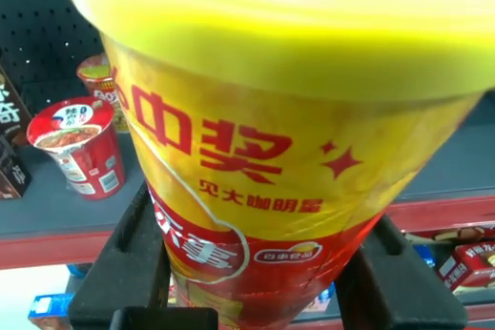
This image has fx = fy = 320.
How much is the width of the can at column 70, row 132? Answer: For the can at column 70, row 132, the width is 77 mm.
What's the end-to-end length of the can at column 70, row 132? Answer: The estimate for the length of the can at column 70, row 132 is 121 mm.
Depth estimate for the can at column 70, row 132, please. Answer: The depth at the can at column 70, row 132 is 346 mm.
